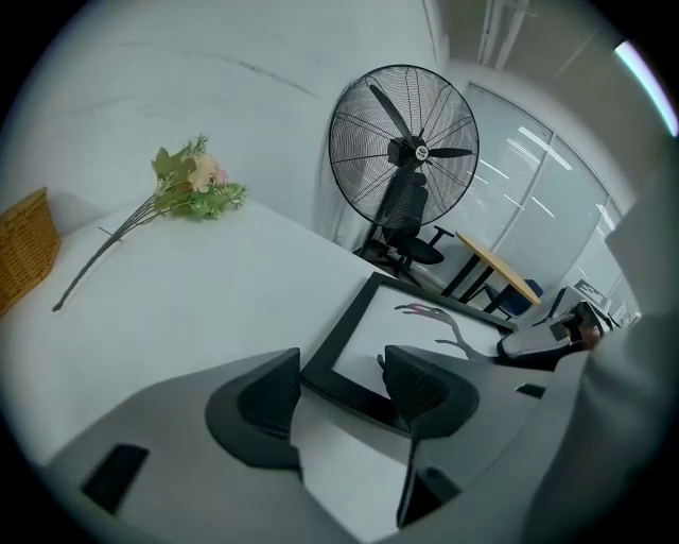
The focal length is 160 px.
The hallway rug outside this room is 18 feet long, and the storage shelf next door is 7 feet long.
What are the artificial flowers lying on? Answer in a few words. A white tabletop
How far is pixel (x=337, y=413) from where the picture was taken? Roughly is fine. 8 centimeters.
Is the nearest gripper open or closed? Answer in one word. Open
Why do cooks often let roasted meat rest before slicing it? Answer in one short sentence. Resting helps the meat keep more of its juices when it is cut.
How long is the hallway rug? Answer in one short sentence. The hallway rug is 18 feet long.
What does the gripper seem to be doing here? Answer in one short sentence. It seems to be reaching for a dark-framed picture to handle or move it.
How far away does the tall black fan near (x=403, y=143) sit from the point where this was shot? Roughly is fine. 56 centimeters.
